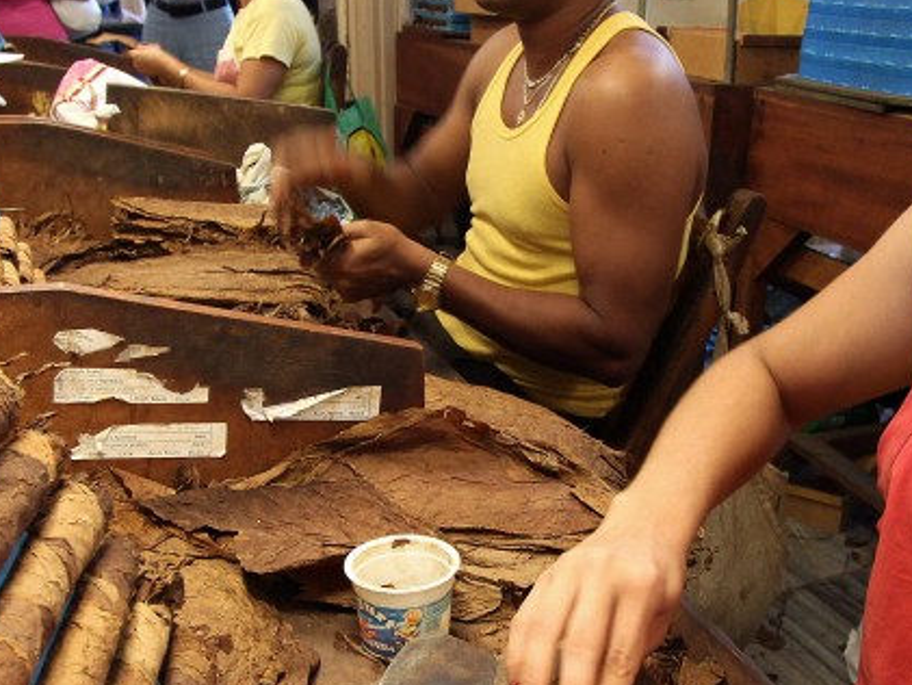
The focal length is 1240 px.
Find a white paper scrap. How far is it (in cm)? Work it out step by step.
Position in the image: (154, 441)
Edge pixels: (74, 445), (226, 436)
Size in pixels = √((226 − 74)² + (445 − 436)²) = 152 px
Real size ≈ 12.4 cm
Depth = focal length × real size / size in pixels = 1240 × 12.4 / 152 = 101.2 cm
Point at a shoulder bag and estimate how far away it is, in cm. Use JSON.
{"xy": [63, 5], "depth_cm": 300.3}
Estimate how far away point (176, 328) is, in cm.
99.6
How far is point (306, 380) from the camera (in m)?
1.025
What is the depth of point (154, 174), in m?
1.602
